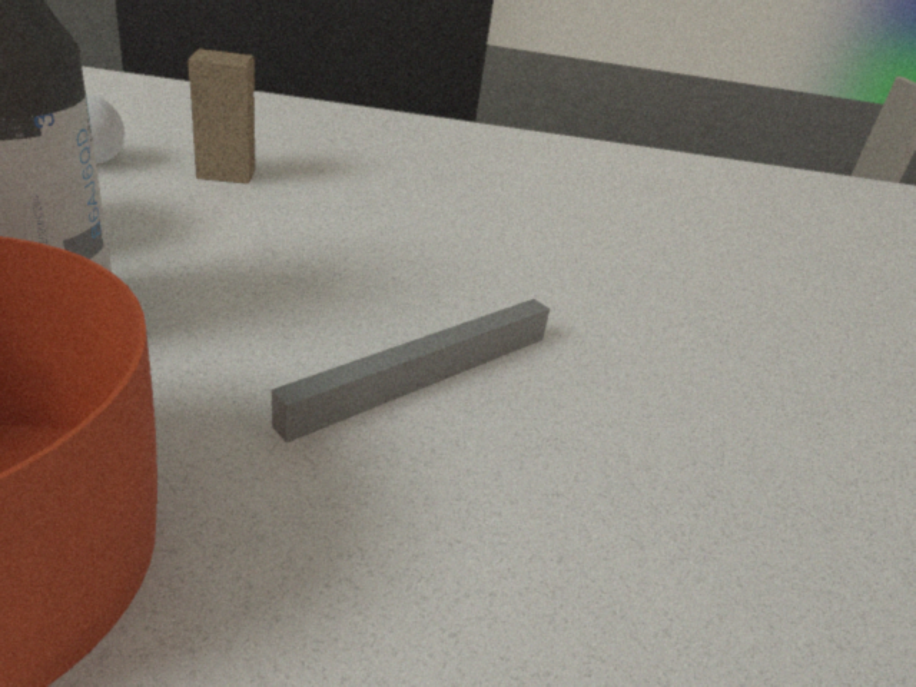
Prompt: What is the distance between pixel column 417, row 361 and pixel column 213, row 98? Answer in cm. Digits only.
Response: 24.8

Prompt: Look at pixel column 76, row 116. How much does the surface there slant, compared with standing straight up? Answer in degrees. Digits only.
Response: 0

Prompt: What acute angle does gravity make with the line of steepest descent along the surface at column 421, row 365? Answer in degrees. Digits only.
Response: 1

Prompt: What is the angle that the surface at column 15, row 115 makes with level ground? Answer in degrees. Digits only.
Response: 89

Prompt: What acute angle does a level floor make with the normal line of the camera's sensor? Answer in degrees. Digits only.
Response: 33

